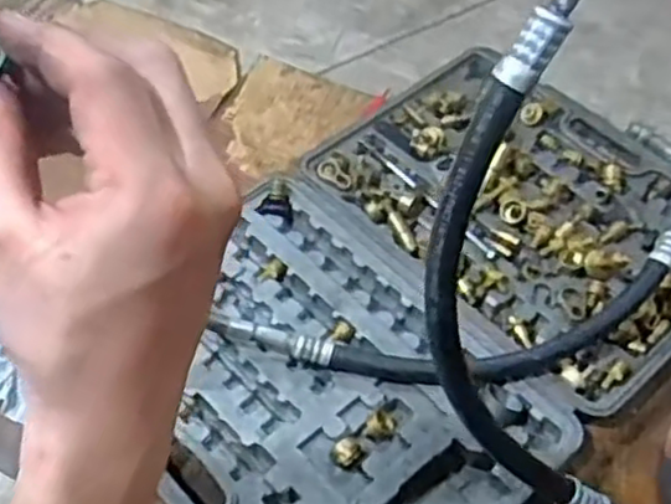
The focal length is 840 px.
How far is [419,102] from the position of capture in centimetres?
108.4

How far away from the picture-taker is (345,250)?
0.942m

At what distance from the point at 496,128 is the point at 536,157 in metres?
0.630

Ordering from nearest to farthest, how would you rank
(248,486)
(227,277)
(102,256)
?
(102,256)
(248,486)
(227,277)

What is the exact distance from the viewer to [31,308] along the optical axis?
24.5 cm

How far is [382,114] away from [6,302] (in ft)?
2.828

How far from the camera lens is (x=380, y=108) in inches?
42.79

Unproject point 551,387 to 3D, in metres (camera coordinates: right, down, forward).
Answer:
(0.211, 0.134, 0.832)

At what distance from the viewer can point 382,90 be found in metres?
1.166

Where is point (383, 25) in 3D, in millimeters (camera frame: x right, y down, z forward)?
(69, -327, 1242)

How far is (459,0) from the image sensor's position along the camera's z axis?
1.290 meters

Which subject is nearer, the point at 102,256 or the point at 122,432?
the point at 102,256

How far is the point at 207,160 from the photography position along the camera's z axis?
263 mm

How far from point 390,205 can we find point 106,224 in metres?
0.744

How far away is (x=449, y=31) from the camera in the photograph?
124.8 cm

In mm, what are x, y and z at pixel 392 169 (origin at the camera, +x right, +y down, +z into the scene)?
(67, -97, 1007)

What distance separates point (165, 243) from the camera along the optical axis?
0.790 ft

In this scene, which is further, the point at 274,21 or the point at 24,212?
the point at 274,21

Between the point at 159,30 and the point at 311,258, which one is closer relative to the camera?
the point at 311,258

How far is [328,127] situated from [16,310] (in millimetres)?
888

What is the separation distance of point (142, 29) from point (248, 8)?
6.23 inches

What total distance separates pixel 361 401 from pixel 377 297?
0.138 meters

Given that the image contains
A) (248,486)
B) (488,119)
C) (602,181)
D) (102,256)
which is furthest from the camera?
(602,181)
